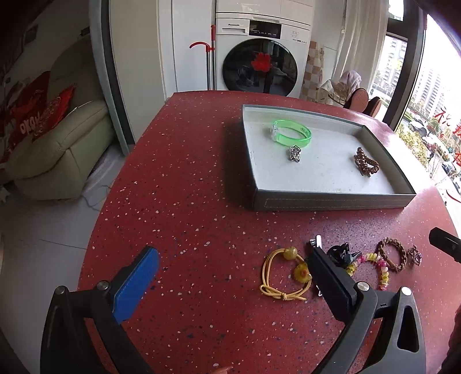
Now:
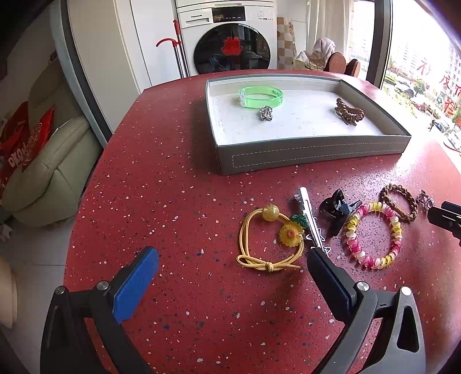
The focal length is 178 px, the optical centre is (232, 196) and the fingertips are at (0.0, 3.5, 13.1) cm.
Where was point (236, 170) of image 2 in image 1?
[265, 209]
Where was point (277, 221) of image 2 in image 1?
[294, 260]
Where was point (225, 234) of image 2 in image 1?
[251, 265]
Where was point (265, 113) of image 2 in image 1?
[294, 153]
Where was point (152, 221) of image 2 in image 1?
[183, 241]
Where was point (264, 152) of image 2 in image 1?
[293, 199]
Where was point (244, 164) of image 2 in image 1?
[274, 206]
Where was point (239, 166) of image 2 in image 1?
[269, 207]
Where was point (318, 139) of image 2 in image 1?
[338, 196]
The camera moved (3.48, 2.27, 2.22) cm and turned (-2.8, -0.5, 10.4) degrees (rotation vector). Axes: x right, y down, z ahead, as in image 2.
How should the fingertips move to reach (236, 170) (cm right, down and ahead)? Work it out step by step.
Same point in image 1: (265, 209)
Lens distortion: small
With the camera's turn undone = (265, 209) rotated by (2.8, 0.5, -10.4) degrees = (268, 194)
Shift in x = 268 - 236 = 32 px
Pixels from centre = 268 - 232 = 36 px
Depth = (focal length · move right - pixels from centre · move ahead) / shift = (178 · 3.48 - 36 · 2.22) / 32 = (619.44 - 79.92) / 32 = 539.52 / 32 = 16.9 cm
Right of the camera = (x - centre x) · depth / focal length = (236 - 232) · 16.9 / 178 = 0.4 cm
Down from the camera = (y - centre y) · depth / focal length = (170 - 196) · 16.9 / 178 = -2.5 cm
From the fingertips = (right, down, depth) - fingertips = (0.4, -2.5, 16.9) - (0.0, 3.5, 13.1) = (0.4, -6.0, 3.8) cm
If I closed now, would that point be between the fingertips? no
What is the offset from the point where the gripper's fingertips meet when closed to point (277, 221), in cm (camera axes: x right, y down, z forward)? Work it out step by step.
Same point in image 1: (294, 260)
Lens distortion: too large to triangulate
Estimated depth ≈ 14.1 cm
Right of the camera = (x - centre x) · depth / focal length = (277 - 232) · 14.1 / 178 = 3.6 cm
Down from the camera = (y - centre y) · depth / focal length = (221 - 196) · 14.1 / 178 = 2.0 cm
From the fingertips = (right, down, depth) - fingertips = (3.6, 2.0, 14.1) - (0.0, 3.5, 13.1) = (3.6, -1.5, 1.0) cm
If I closed now, would that point be between the fingertips? maybe
